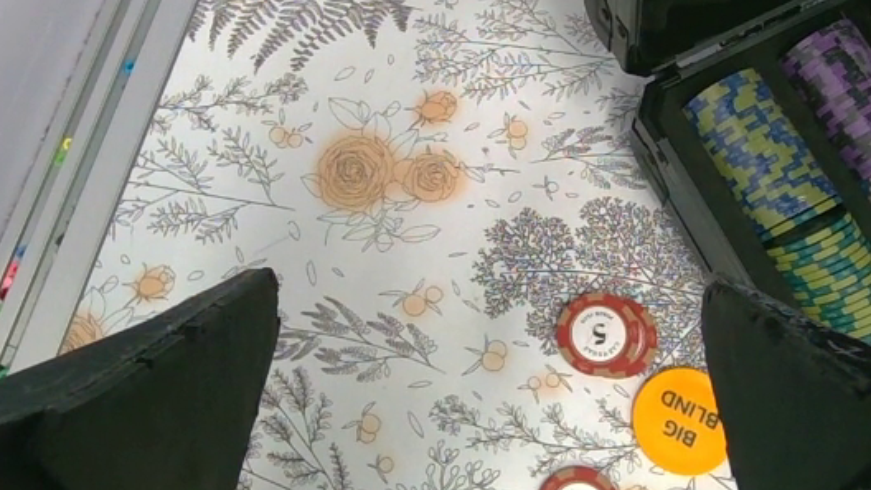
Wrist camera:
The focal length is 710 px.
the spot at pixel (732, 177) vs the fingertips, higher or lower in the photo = Higher.
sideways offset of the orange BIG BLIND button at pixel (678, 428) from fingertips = Right by 8.8 cm.
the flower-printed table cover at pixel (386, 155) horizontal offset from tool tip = Left by 5.5 cm.
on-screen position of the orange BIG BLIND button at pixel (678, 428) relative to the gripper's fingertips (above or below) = Below.
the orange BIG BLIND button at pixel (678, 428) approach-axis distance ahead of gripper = 4.8 cm.
